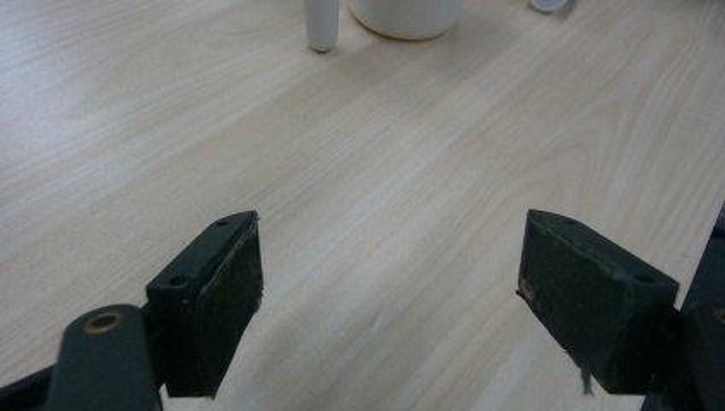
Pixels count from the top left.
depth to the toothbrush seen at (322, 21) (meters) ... 0.191
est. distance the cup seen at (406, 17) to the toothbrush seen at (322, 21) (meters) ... 0.049
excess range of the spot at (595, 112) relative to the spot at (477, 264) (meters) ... 0.057
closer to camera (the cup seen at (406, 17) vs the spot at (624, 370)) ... spot at (624, 370)
